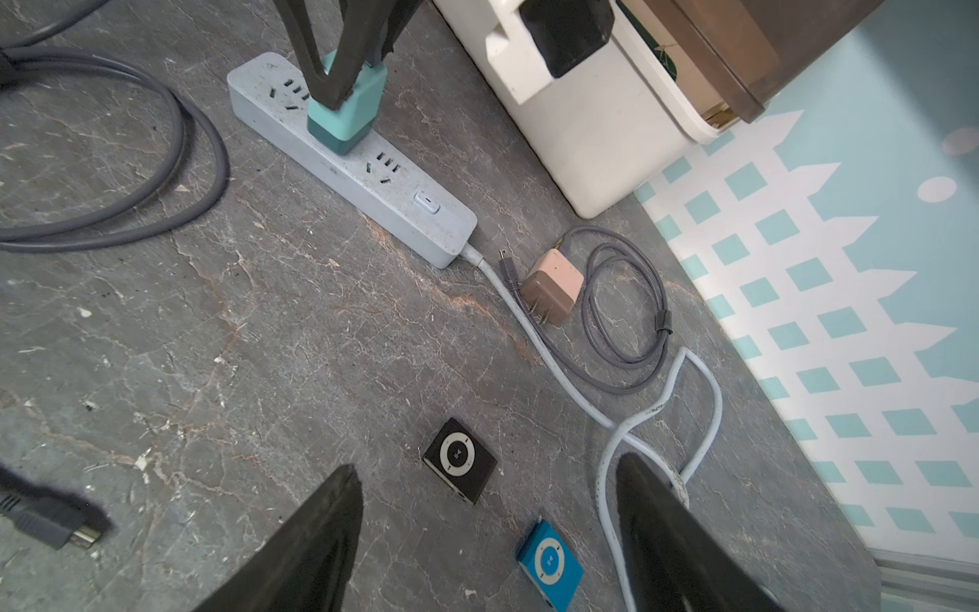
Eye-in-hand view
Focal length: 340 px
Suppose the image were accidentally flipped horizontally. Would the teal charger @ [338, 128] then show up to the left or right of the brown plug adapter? right
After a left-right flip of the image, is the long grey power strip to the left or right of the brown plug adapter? right
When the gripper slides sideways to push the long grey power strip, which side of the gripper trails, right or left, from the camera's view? right
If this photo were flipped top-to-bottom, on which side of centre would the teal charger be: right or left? left
